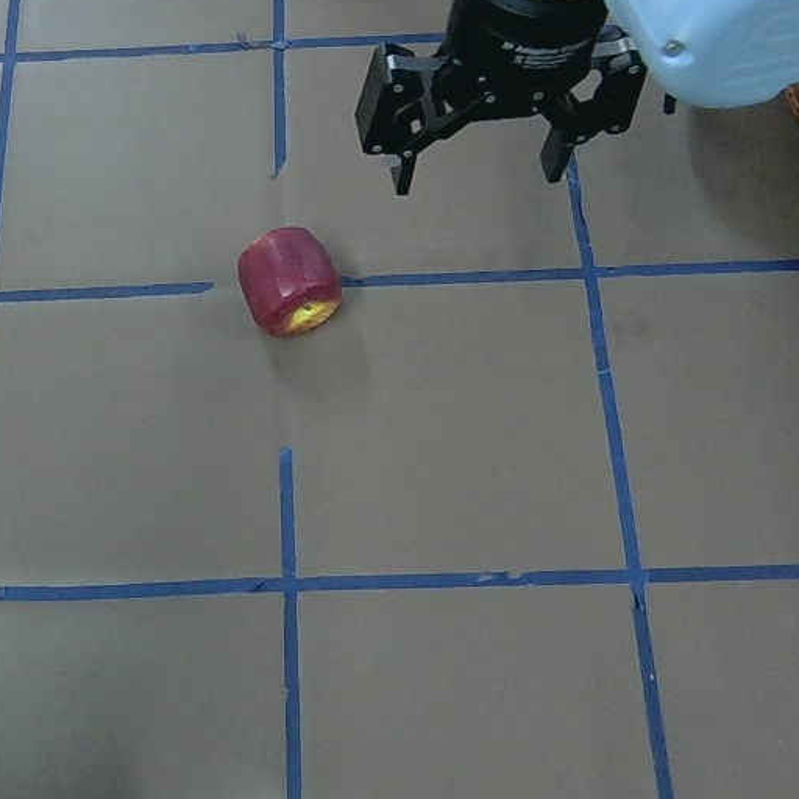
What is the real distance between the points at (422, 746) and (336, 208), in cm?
41.9
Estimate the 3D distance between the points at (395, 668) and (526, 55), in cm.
44.4
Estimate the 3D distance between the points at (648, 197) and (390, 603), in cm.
39.6
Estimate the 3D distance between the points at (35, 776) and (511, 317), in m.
0.485
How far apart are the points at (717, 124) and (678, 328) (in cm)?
19.1
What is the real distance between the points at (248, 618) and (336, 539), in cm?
8.5
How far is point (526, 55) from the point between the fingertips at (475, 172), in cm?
14.2
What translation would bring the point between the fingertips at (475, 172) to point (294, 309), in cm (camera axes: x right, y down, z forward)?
-10.3, 8.4, 16.9
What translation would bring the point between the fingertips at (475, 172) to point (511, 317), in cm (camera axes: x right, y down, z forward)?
7.0, 9.0, 20.9
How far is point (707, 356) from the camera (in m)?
0.838
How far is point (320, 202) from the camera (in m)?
0.910
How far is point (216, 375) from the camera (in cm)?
85.7
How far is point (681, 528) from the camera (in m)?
0.788
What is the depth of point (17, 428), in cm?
84.3
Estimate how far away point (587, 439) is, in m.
0.820
